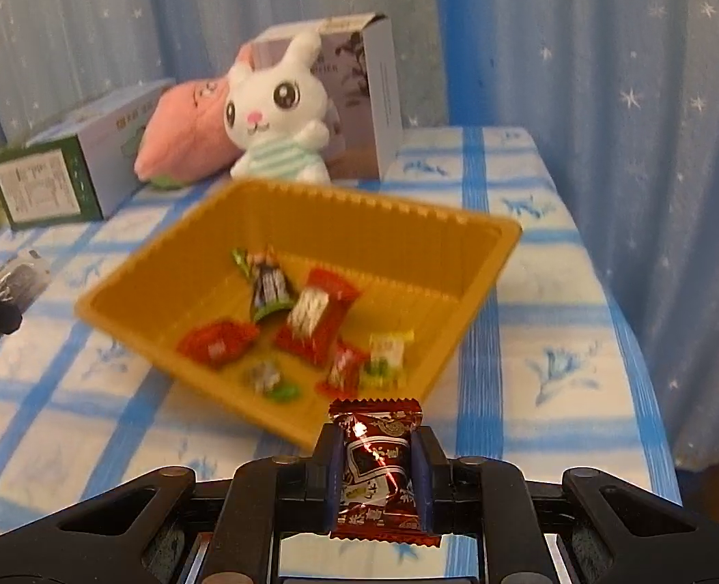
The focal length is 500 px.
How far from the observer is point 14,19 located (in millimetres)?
958

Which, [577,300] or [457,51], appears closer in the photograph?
[577,300]

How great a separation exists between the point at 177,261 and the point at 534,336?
0.958ft

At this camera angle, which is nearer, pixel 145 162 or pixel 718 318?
pixel 145 162

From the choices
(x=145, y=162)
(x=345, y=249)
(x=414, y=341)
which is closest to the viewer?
(x=414, y=341)

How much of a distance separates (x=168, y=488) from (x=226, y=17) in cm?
87.8

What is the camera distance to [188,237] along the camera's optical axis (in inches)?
16.62

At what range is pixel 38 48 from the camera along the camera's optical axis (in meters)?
0.986

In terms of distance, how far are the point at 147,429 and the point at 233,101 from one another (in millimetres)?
349

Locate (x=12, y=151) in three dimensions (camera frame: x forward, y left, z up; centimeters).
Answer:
(57.4, 48.3, 20.1)

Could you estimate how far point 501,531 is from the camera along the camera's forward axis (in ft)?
0.224

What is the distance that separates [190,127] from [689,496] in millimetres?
1215

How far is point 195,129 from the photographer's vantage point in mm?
601

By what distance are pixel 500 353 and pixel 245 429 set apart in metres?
0.180

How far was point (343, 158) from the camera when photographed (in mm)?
580

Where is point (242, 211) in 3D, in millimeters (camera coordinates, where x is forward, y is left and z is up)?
(465, 109, 75)

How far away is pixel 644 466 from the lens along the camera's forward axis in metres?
0.251

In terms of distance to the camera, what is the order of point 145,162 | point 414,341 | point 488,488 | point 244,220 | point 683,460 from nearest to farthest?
point 488,488 < point 414,341 < point 244,220 < point 145,162 < point 683,460

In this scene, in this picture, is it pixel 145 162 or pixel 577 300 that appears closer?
pixel 577 300

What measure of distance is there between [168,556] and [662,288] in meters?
0.801

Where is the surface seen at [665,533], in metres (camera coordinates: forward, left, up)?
(0.065, -0.050, -0.039)

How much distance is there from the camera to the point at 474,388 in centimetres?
32.4

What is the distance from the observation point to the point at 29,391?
373 mm
